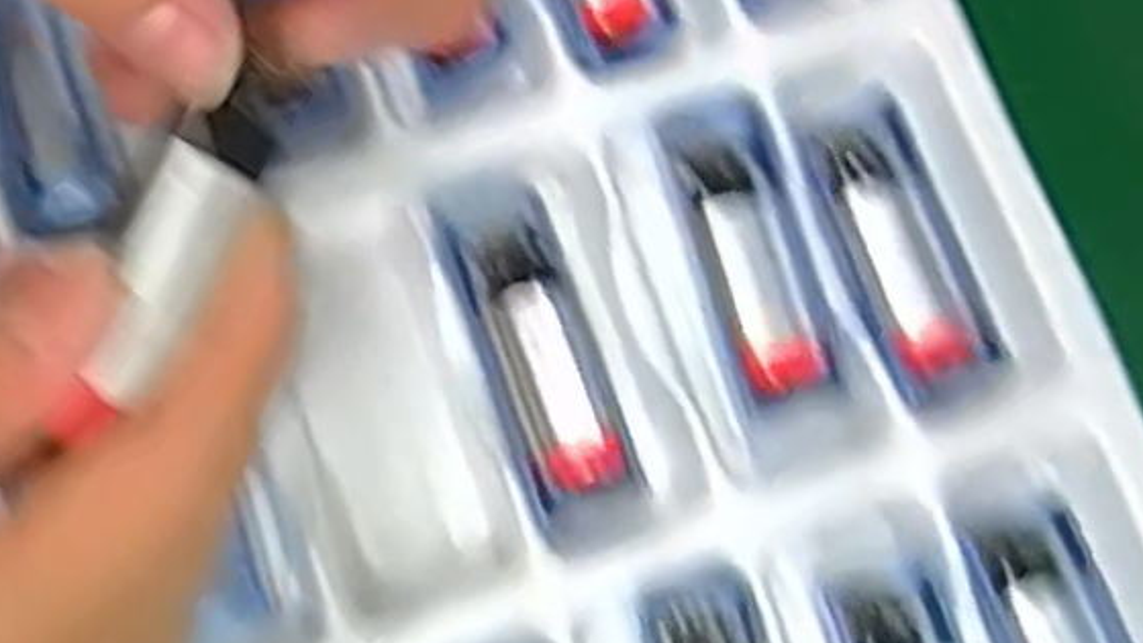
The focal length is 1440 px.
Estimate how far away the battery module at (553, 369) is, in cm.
35.9
